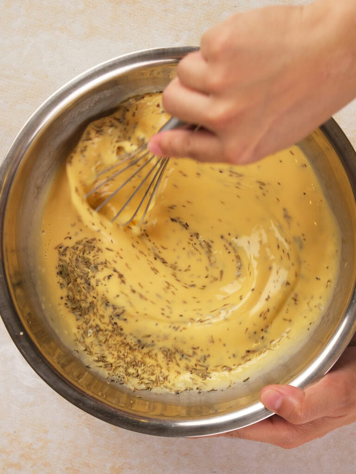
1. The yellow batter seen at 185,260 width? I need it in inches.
7.8 inches
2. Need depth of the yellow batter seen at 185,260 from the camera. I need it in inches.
16.6 inches
